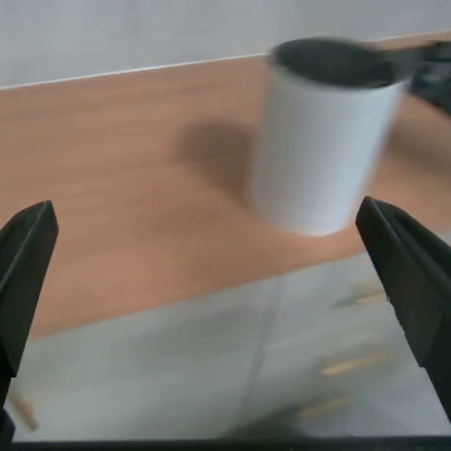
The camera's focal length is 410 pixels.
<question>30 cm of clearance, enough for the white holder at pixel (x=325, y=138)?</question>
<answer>yes</answer>
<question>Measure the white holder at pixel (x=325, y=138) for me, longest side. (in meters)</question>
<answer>about 0.225 m</answer>
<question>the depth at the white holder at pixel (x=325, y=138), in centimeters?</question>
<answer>about 41.2 cm</answer>
